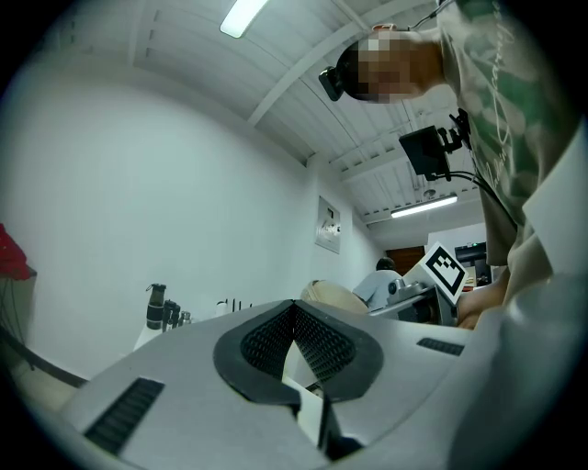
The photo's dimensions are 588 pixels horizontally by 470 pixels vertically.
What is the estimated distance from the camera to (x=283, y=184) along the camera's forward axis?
148.8cm

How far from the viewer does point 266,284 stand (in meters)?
1.148

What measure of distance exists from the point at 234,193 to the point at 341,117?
1440mm

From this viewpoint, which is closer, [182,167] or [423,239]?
[182,167]

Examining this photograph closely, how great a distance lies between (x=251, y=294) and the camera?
103.7cm

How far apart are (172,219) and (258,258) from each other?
2.334ft

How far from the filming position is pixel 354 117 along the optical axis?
122.6 centimetres

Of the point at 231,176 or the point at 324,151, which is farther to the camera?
the point at 324,151

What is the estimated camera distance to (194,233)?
0.848 meters

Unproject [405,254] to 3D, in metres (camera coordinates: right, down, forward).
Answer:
(3.595, 0.678, 3.721)

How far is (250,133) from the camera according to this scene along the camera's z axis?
4.243 feet

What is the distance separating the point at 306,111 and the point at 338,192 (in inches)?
44.52

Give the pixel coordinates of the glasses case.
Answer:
(333,296)

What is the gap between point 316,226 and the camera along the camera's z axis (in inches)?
56.33

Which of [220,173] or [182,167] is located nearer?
[182,167]

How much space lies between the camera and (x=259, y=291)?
3.578 feet

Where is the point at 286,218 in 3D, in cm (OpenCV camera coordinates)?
(-7.0, -16.1, 142.9)

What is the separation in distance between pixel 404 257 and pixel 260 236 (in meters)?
4.673
